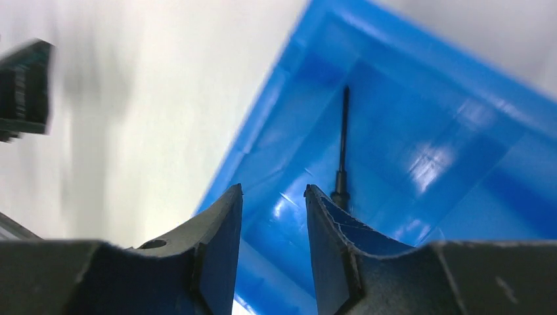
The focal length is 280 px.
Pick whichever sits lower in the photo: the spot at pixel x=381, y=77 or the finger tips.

The finger tips

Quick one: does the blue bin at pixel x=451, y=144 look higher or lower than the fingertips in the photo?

Higher

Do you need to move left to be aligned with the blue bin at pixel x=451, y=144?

No

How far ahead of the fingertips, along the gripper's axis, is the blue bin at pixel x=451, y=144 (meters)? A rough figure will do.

0.06 m

